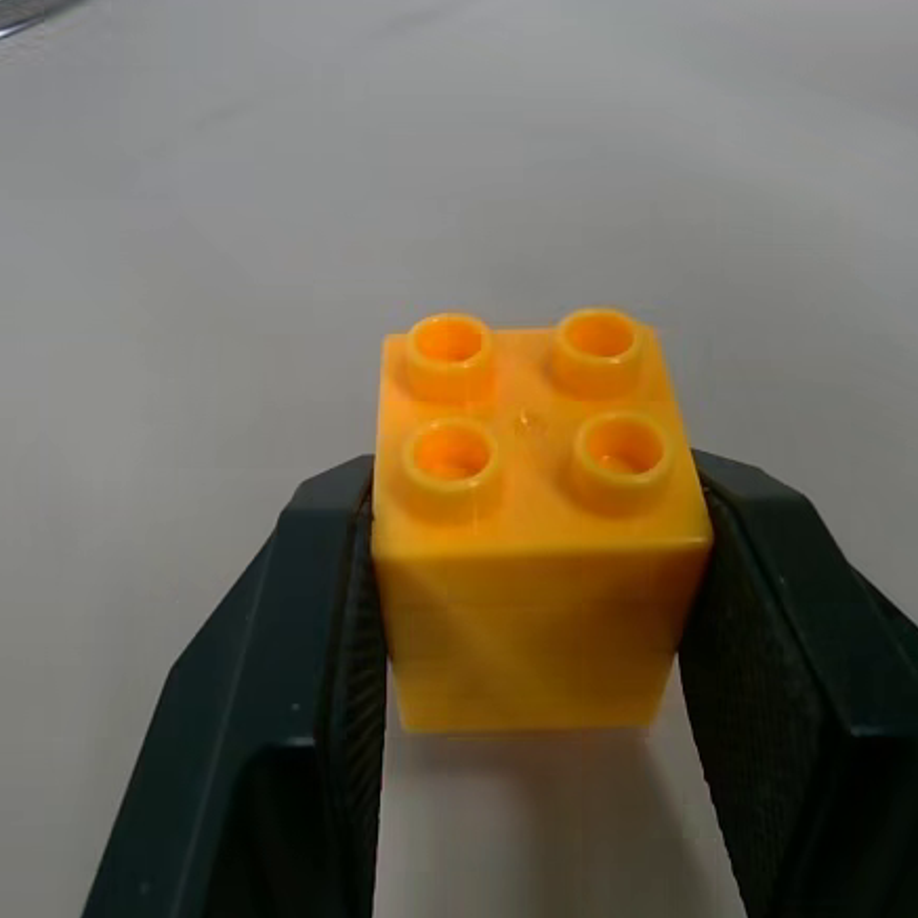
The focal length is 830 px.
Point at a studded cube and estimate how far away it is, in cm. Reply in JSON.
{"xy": [536, 524], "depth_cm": 7.6}
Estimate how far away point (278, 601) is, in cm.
6.6
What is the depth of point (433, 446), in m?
0.081
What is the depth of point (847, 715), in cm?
5.7
